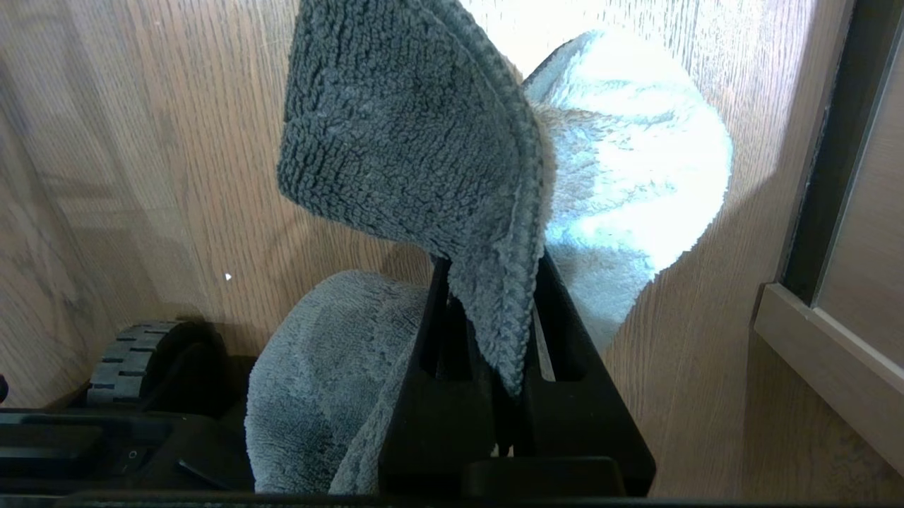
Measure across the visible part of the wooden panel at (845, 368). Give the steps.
True size ~ 6.6 cm
Opposite edges: (820, 395), (869, 345)
Size in pixels = sqrt((869 - 820)**2 + (395 - 345)**2) = 70 px
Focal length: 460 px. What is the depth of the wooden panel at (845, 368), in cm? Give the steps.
Depth = focal length * true size / size in pixels = 460 * 6.6 / 70 = 43.4 cm
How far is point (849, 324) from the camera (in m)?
0.42
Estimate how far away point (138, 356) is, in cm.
45.4
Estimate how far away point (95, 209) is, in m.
0.50
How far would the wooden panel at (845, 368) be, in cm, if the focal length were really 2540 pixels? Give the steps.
Depth = focal length * true size / size in pixels = 2540 * 6.6 / 70 = 239.5 cm
